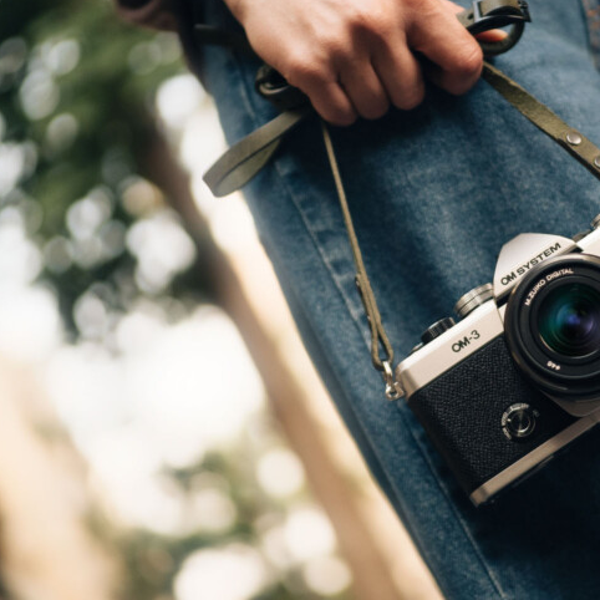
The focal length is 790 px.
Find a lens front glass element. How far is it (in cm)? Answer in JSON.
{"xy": [575, 320], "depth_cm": 34.0}
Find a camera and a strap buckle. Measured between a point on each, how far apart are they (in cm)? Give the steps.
Camera: at (558, 345), depth: about 33.6 cm
Strap buckle: at (497, 20), depth: about 34.1 cm
Offset across the image: about 14.1 cm
Depth offset = 34.1 - 33.6 = 0.5 cm
Distance = sqrt(offset across the image^2 + depth offset^2) = sqrt(14.1^2 + 0.5^2) = 14.1 cm
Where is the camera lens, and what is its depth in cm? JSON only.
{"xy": [576, 325], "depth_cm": 34.0}
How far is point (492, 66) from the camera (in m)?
0.351
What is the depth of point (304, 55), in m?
0.327
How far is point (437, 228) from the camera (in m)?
0.345
